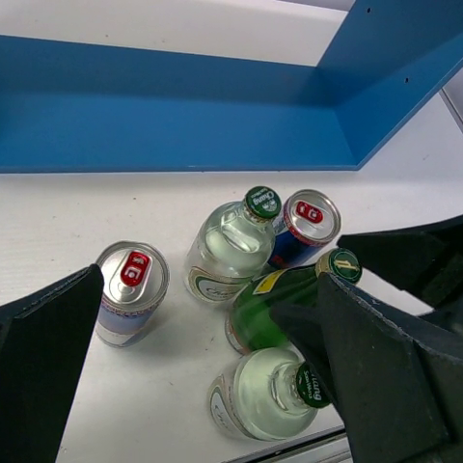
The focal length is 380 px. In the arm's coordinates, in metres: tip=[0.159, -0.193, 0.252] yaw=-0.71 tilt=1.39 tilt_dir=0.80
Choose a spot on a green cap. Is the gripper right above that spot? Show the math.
Green cap: at (261, 200)
Going straight down, the gripper lands at: (134, 368)
Error right in the picture ≈ 0.058 m
Error up in the picture ≈ 0.095 m
Picture right, in the arm's axes = (cos(yaw), sin(yaw)) = (cos(-0.71), sin(-0.71)) = (0.758, -0.652)
Picture up, in the arm's axes = (-sin(yaw), cos(yaw)) = (0.652, 0.758)
Move = error right * picture right + error up * picture up = 0.058 * (0.758, -0.652) + 0.095 * (0.652, 0.758) = (0.106, 0.034) m
New position = tip + move = (0.159, -0.193) + (0.106, 0.034) = (0.265, -0.159) m
Length of the move = sqrt(0.106^2 + 0.034^2) = 0.111 m
Lined up (within 0.02 m)? 0.111 >= 0.02, so no
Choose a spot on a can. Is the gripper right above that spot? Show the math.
Can: at (133, 267)
Going straight down, the gripper lands at: (134, 368)
Error right in the picture ≈ -0.022 m
Error up in the picture ≈ 0.046 m
Picture right, in the arm's axes = (cos(yaw), sin(yaw)) = (cos(-0.71), sin(-0.71)) = (0.758, -0.652)
Picture up, in the arm's axes = (-sin(yaw), cos(yaw)) = (0.652, 0.758)
Move = error right * picture right + error up * picture up = -0.022 * (0.758, -0.652) + 0.046 * (0.652, 0.758) = (0.013, 0.049) m
New position = tip + move = (0.159, -0.193) + (0.013, 0.049) = (0.172, -0.144) m
Length of the move = sqrt(0.013^2 + 0.049^2) = 0.051 m
Lined up (within 0.02 m)? 0.051 >= 0.02, so no
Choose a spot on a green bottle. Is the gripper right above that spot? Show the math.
Green bottle: at (251, 330)
Going straight down, the gripper lands at: (134, 368)
Error right in the picture ≈ 0.089 m
Error up in the picture ≈ 0.028 m
Picture right, in the arm's axes = (cos(yaw), sin(yaw)) = (cos(-0.71), sin(-0.71)) = (0.758, -0.652)
Picture up, in the arm's axes = (-sin(yaw), cos(yaw)) = (0.652, 0.758)
Move = error right * picture right + error up * picture up = 0.089 * (0.758, -0.652) + 0.028 * (0.652, 0.758) = (0.086, -0.037) m
New position = tip + move = (0.159, -0.193) + (0.086, -0.037) = (0.245, -0.230) m
Length of the move = sqrt(0.086^2 + (-0.037)^2) = 0.094 m
Lined up (within 0.02 m)? 0.094 >= 0.02, so no
